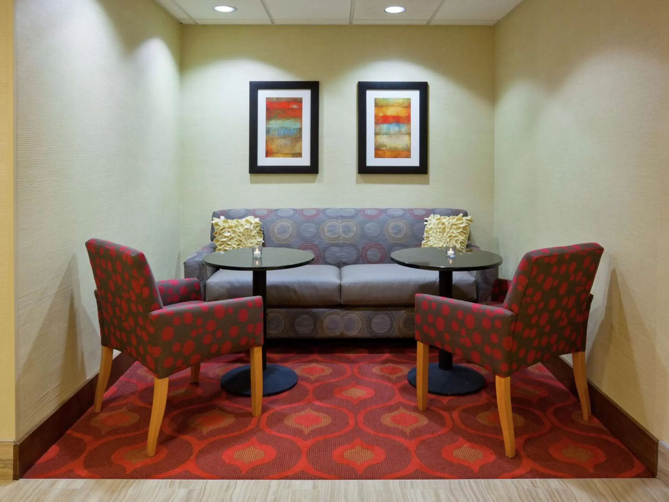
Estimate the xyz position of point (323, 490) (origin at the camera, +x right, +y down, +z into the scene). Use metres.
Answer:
(-0.04, 0.96, 2.17)

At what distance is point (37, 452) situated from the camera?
2.39 metres

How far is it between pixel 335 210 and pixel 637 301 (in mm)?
2590

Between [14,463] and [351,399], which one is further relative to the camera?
[351,399]

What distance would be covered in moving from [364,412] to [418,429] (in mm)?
319

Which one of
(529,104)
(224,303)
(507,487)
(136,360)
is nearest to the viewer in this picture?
(507,487)

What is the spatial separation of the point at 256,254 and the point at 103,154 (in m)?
1.04

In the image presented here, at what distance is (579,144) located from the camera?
3.05 meters

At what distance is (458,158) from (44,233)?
335cm

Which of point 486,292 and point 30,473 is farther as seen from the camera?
point 486,292

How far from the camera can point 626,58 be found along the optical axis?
255 centimetres

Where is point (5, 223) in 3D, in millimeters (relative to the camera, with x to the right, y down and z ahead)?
(-1341, -112, 2217)

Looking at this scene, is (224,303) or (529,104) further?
(529,104)

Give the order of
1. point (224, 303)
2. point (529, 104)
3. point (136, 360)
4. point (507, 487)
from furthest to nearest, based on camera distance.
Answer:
point (529, 104)
point (136, 360)
point (224, 303)
point (507, 487)

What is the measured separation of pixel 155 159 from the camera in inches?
158

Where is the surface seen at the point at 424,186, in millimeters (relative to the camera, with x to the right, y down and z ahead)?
(782, -558, 4709)

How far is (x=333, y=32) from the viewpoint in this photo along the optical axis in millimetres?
4606

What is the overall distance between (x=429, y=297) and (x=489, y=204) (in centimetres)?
223

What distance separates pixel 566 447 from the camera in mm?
2492

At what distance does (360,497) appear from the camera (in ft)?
6.98

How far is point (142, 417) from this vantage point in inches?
111

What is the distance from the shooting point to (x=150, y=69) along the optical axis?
3.90 m

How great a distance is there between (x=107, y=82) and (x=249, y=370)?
1.92 metres
